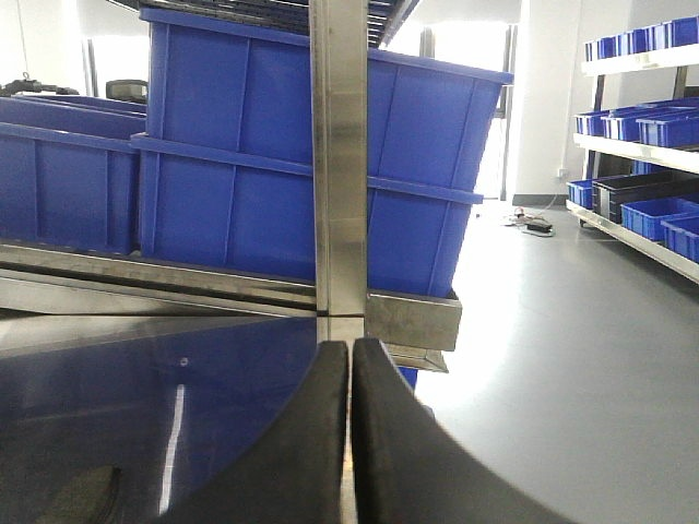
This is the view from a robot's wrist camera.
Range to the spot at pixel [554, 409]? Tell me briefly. Somewhere near 190.4 centimeters.
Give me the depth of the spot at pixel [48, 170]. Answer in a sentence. It's roughly 75.6 centimeters from the lens.
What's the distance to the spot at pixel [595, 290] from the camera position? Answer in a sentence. The depth is 298.1 centimeters.
